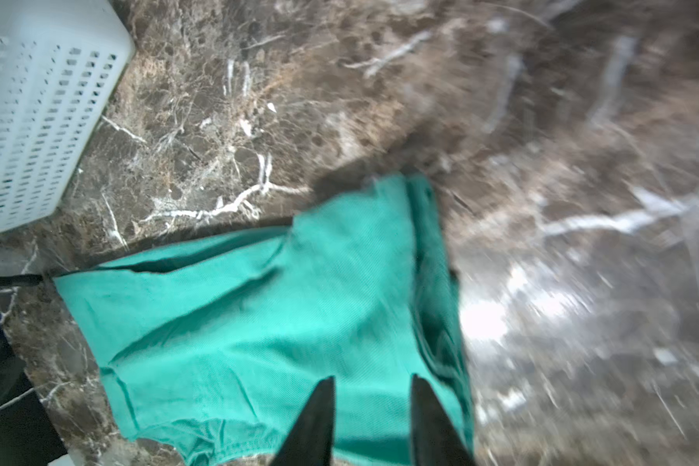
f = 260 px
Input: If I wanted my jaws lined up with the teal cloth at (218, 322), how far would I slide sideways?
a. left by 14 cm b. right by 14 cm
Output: a. left by 14 cm
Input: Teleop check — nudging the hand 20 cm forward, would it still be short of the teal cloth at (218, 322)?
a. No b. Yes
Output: a. No
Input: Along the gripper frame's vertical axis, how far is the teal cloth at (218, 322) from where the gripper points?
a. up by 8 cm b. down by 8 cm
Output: b. down by 8 cm
